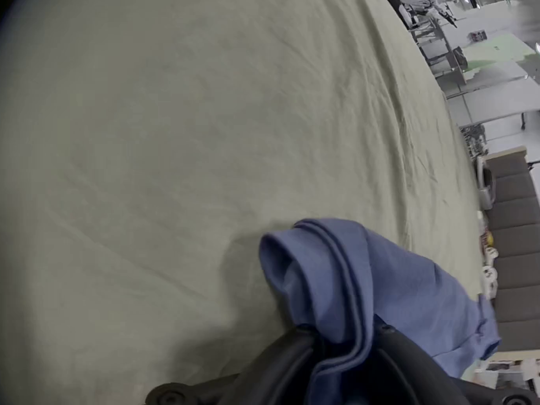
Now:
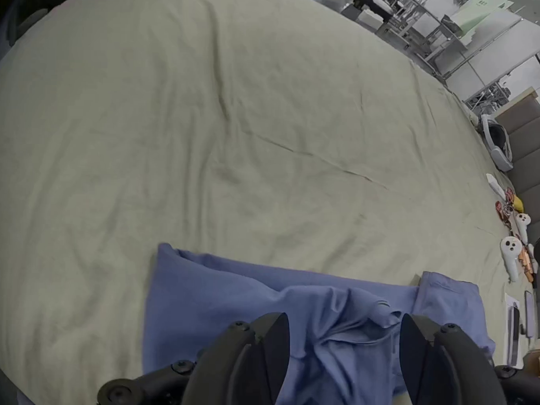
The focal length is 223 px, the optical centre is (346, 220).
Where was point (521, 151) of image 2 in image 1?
[501, 196]
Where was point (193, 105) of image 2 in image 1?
[370, 91]
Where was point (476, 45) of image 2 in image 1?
[475, 83]
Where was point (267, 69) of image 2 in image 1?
[397, 78]
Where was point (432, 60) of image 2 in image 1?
hidden
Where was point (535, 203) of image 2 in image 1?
[502, 242]
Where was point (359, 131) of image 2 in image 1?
[440, 165]
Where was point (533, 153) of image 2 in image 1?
[510, 201]
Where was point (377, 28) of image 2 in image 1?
hidden
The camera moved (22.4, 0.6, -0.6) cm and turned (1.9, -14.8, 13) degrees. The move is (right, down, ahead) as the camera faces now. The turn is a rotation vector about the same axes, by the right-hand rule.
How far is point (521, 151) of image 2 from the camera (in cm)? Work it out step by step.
Match in image 1: (501, 196)
Lens distortion: too large to triangulate
Depth by eye ≈ 81.9 cm
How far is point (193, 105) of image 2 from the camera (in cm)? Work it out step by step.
Match in image 1: (370, 91)
Lens distortion: too large to triangulate
Depth by eye ≈ 19.8 cm
